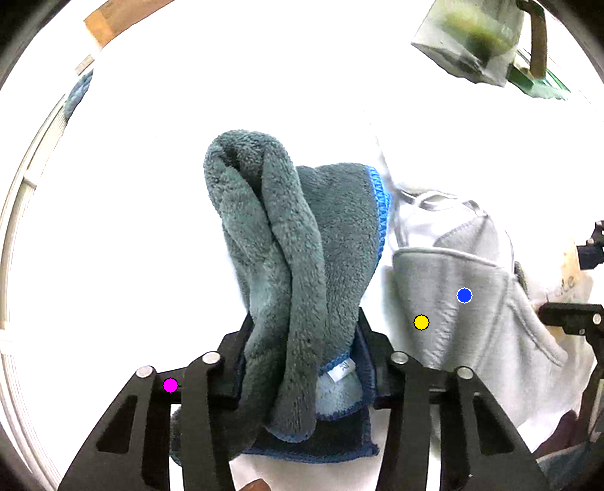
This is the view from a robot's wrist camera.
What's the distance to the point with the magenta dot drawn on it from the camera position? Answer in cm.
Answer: 6.4
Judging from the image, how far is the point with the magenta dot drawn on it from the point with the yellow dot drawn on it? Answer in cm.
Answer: 10.1
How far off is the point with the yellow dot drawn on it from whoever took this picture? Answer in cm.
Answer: 8.7
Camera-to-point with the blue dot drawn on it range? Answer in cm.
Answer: 7.4
